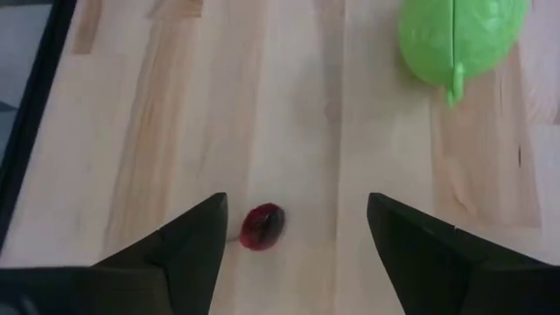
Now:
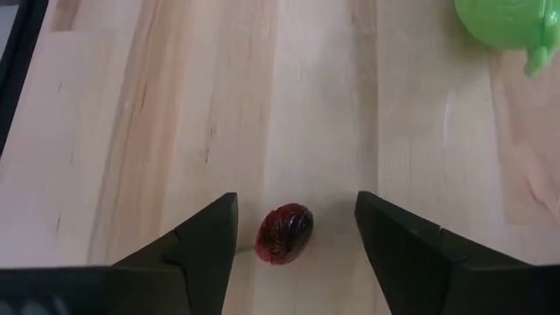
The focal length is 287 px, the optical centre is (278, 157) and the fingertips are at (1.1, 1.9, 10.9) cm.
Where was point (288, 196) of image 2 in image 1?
[266, 197]
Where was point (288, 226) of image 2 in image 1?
[264, 221]
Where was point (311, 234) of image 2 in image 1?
[283, 228]
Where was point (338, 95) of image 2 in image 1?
[311, 115]
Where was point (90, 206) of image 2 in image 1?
[105, 204]
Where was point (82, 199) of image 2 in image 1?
[99, 198]
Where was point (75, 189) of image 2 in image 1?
[93, 190]
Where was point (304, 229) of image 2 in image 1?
[277, 224]
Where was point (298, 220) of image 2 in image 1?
[272, 216]
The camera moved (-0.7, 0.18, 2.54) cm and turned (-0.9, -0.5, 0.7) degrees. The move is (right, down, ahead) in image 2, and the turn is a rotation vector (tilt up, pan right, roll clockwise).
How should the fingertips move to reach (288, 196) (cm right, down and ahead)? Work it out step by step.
In image 1: (266, 197)
Lens distortion: small
Corrected for the turn = (266, 197) rotated by (0.9, 0.5, -0.7) degrees = (269, 193)
Shift in x = 269 - 288 = -19 px
Pixels from centre = 269 - 278 = -9 px
Depth = (focal length * move right - pixels from centre * move ahead) / shift = (287 * (-0.7) - (-9) * 2.54) / (-19) = (-200.9 - (-22.86)) / (-19) = -178.04 / (-19) = 9.4 cm
Right of the camera = (x - centre x) * depth / focal length = (288 - 278) * 9.4 / 287 = 0.3 cm
Down from the camera = (y - centre y) * depth / focal length = (196 - 157) * 9.4 / 287 = 1.3 cm
From the fingertips = (right, down, depth) - fingertips = (0.3, 1.3, 9.4) - (1.1, 1.9, 10.9) = (-0.8, -0.6, -1.5) cm
Between the fingers? maybe
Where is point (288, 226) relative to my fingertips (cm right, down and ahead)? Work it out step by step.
In image 1: (264, 221)
Lens distortion: small
Corrected for the turn = (264, 221) rotated by (0.9, 0.5, -0.7) degrees = (267, 216)
Shift in x = 267 - 288 = -21 px
Pixels from centre = 267 - 278 = -11 px
Depth = (focal length * move right - pixels from centre * move ahead) / shift = (287 * (-0.7) - (-11) * 2.54) / (-21) = (-200.9 - (-27.94)) / (-21) = -172.96 / (-21) = 8.2 cm
Right of the camera = (x - centre x) * depth / focal length = (288 - 278) * 8.2 / 287 = 0.3 cm
Down from the camera = (y - centre y) * depth / focal length = (226 - 157) * 8.2 / 287 = 2.0 cm
From the fingertips = (right, down, depth) - fingertips = (0.3, 2.0, 8.2) - (1.1, 1.9, 10.9) = (-0.8, 0.1, -2.7) cm
Between the fingers? maybe
